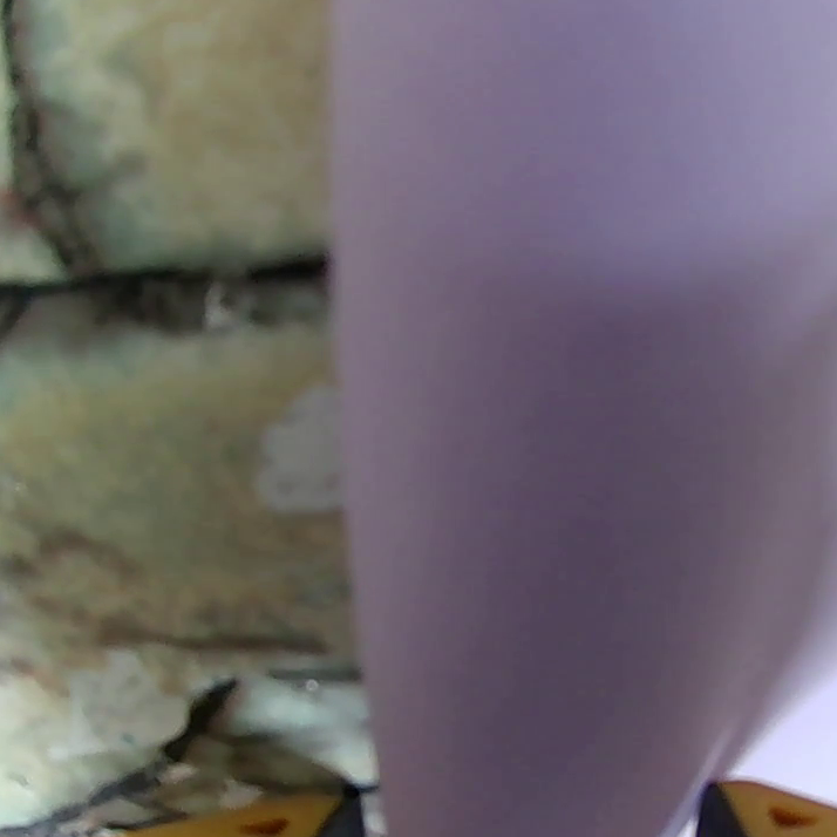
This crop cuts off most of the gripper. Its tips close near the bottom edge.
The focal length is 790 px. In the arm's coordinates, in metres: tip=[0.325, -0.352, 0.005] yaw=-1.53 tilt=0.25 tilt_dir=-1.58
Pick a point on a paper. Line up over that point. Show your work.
Paper: pixel (718, 160)
Going straight down, the gripper lands at: (483, 791)
Error right in the picture: about 0.018 m
Error up in the picture: about 0.075 m
Picture right, in the arm's axes = (cos(yaw), sin(yaw)) = (cos(-1.53), sin(-1.53)) = (0.041, -0.999)
Picture up, in the arm's axes = (-sin(yaw), cos(yaw)) = (0.999, 0.041)
Move = error right * picture right + error up * picture up = 0.018 * (0.041, -0.999) + 0.075 * (0.999, 0.041) = (0.076, -0.015) m
New position = tip + move = (0.325, -0.352) + (0.076, -0.015) = (0.401, -0.367) m
Distance to move = sqrt(0.076^2 + (-0.015)^2) = 0.077 m
Lined up already (within 0.02 m)? 0.077 >= 0.02, so no
